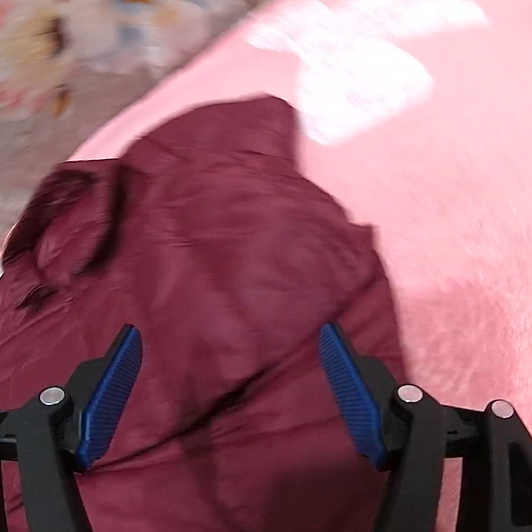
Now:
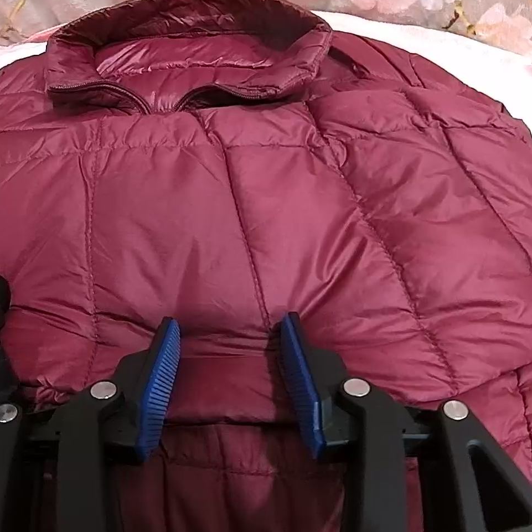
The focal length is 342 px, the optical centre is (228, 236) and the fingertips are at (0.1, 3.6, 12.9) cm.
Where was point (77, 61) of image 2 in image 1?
[23, 271]
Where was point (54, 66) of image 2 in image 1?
[12, 285]
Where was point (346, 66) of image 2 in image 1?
[140, 176]
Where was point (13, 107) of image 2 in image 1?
[10, 318]
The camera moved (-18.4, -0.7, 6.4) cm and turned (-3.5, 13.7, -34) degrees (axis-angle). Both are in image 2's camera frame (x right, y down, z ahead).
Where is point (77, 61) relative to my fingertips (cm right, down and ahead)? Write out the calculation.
Match in image 1: (23, 271)
Lens distortion: too large to triangulate
Depth by eye ≈ 23.6 cm
Right of the camera ≈ -12.5 cm
Down from the camera ≈ -14.5 cm
From the fingertips = (right, down, depth) - fingertips = (-12.5, -14.5, 23.6) - (0.1, 3.6, 12.9) = (-12.6, -18.1, 10.7) cm
Between the fingers? no
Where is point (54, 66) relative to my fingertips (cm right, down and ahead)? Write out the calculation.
Match in image 1: (12, 285)
Lens distortion: too large to triangulate
Depth by eye ≈ 21.9 cm
Right of the camera ≈ -13.8 cm
Down from the camera ≈ -13.5 cm
From the fingertips = (right, down, depth) - fingertips = (-13.8, -13.5, 21.9) - (0.1, 3.6, 12.9) = (-13.9, -17.1, 9.0) cm
Between the fingers? no
